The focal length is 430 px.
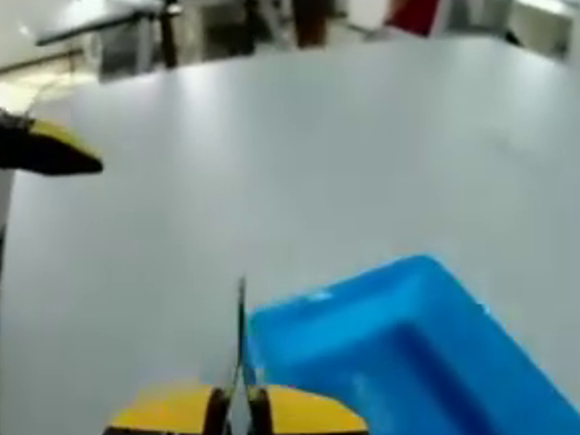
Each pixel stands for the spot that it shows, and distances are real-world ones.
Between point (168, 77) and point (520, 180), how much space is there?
22.92 inches

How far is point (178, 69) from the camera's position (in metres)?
0.73

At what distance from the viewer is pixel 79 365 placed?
0.24m

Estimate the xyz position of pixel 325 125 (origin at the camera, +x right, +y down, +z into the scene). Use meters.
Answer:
(0.046, -0.114, 0.531)

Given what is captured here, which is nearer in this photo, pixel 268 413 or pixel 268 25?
pixel 268 413

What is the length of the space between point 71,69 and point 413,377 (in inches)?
148.75

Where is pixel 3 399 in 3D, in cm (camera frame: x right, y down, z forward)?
(-17.4, 12.1, 20.7)

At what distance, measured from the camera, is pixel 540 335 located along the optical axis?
0.26 metres

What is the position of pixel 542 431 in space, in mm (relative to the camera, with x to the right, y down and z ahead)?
(132, 111, 171)

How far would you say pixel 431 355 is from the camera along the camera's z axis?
249 millimetres

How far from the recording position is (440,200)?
40.1cm

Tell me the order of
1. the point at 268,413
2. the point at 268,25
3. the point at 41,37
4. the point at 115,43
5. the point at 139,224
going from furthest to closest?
the point at 268,25 → the point at 115,43 → the point at 41,37 → the point at 139,224 → the point at 268,413

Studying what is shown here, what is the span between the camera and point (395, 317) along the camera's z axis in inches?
10.63

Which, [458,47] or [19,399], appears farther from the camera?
[458,47]

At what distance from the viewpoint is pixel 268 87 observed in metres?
0.65

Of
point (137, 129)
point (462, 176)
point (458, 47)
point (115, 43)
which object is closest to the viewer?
point (462, 176)

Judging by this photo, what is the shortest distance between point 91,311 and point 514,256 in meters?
0.34

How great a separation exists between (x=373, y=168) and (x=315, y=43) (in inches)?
92.41

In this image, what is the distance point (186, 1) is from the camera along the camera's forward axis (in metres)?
1.78

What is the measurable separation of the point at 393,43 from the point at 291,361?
867 mm

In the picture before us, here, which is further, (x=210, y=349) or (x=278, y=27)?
(x=278, y=27)

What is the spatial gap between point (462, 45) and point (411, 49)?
17.9 centimetres

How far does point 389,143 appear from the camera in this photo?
1.626 ft
